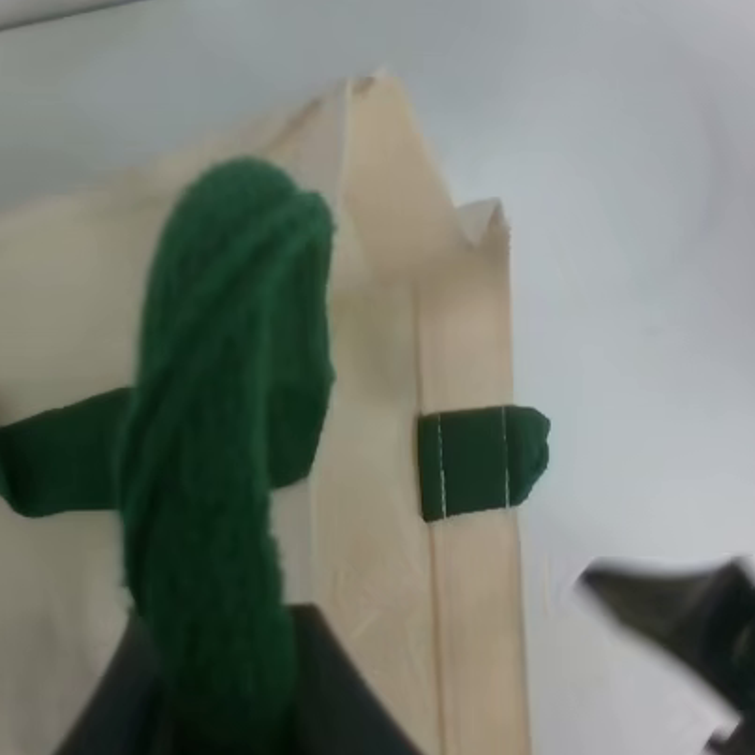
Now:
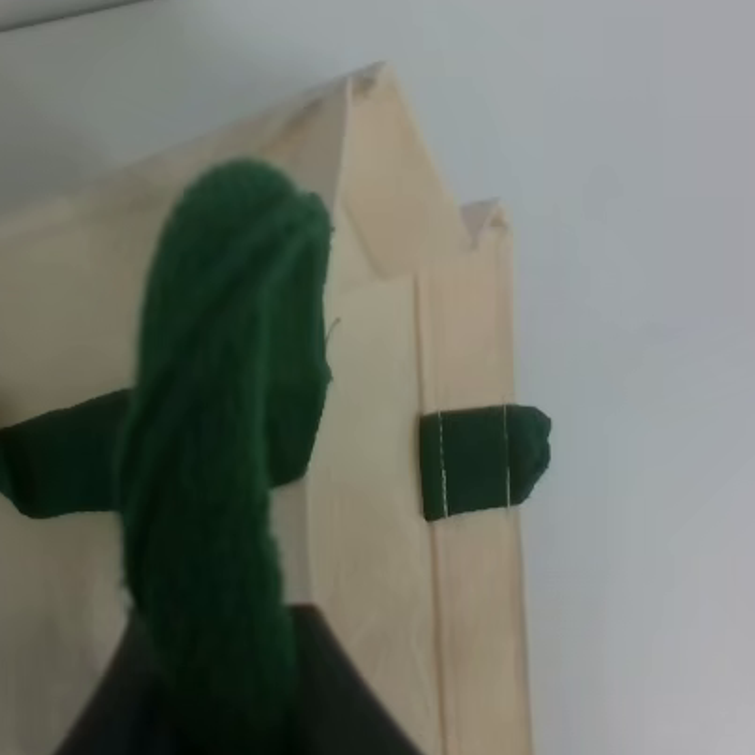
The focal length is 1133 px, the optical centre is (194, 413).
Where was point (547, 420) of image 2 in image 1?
[546, 421]
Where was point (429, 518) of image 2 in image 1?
[428, 518]
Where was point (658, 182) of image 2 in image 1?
[657, 182]
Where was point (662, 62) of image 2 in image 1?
[660, 62]
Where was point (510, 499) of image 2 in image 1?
[509, 500]
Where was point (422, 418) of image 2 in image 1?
[421, 419]
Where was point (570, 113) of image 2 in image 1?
[569, 113]
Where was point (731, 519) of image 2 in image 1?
[730, 520]
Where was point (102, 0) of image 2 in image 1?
[99, 0]
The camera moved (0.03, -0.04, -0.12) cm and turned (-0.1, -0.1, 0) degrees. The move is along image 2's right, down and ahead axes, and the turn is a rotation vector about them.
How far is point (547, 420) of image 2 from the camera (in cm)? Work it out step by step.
Same point in image 1: (546, 421)
Lens distortion: small
Corrected for the turn = (546, 421) rotated by (0.1, 0.1, 0) degrees = (548, 419)
Shift in x = 548 - 547 = 1 px, too small to triangulate
Estimated depth ≈ 43.9 cm
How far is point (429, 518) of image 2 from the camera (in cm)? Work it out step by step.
Same point in image 1: (428, 518)
Lens distortion: small
Corrected for the turn = (428, 518) rotated by (0.1, 0.1, 0) degrees = (430, 516)
Shift in y = 516 - 518 = -2 px, too small to triangulate
Estimated depth ≈ 42.9 cm
